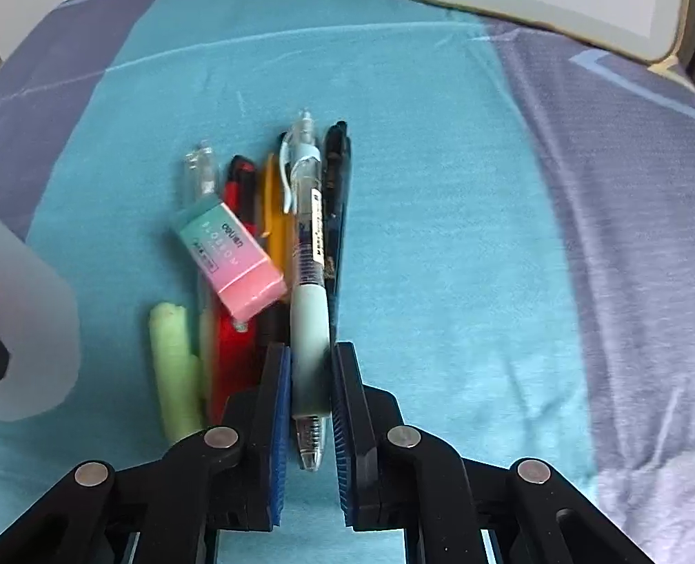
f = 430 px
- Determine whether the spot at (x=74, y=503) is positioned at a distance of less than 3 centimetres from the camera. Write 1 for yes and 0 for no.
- 0
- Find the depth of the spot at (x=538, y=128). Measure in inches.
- 7.1 inches
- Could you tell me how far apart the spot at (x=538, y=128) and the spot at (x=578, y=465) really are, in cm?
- 14.8 centimetres
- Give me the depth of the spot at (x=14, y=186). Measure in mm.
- 191 millimetres
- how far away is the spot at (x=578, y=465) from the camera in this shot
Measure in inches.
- 4.6 inches
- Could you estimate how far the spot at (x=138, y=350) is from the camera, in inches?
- 5.7 inches
